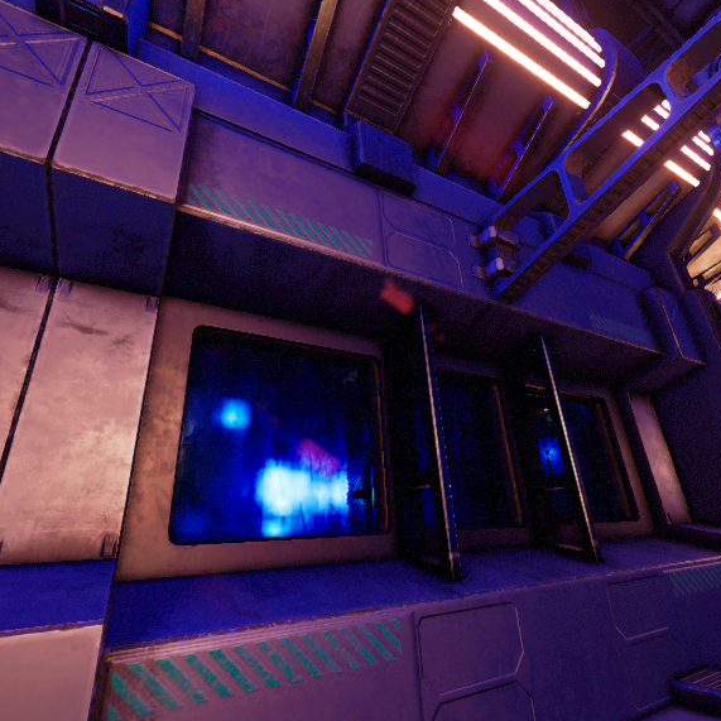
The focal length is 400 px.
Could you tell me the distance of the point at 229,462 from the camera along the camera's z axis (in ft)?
7.28

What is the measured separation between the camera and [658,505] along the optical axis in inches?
140

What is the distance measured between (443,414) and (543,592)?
1350mm

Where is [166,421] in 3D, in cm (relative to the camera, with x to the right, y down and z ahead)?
(-95, 30, 198)

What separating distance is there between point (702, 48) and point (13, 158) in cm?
298

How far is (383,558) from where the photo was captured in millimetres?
2243

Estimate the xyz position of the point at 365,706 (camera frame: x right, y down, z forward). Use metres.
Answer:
(0.02, 1.25, 1.44)

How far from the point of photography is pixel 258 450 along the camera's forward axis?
2.32 meters

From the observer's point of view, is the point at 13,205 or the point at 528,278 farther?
the point at 528,278

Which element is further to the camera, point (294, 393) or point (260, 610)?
point (294, 393)

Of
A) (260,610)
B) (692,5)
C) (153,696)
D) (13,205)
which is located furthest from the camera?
(692,5)

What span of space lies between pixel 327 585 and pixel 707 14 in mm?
13016

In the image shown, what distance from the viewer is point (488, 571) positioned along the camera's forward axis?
2162mm

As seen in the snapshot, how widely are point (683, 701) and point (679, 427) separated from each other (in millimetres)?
2491

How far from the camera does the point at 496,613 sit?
1.84 metres

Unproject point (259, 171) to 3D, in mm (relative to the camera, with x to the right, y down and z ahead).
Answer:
(-538, -1007, 2175)

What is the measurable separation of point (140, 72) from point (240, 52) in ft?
3.21

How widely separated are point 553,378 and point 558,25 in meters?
2.53

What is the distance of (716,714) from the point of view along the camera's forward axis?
201 centimetres

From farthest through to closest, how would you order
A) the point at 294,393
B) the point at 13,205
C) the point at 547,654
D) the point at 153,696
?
the point at 294,393 → the point at 547,654 → the point at 13,205 → the point at 153,696

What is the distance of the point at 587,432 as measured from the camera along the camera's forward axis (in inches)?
153

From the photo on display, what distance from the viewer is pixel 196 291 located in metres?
2.24

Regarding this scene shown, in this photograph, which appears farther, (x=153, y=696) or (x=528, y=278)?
(x=528, y=278)
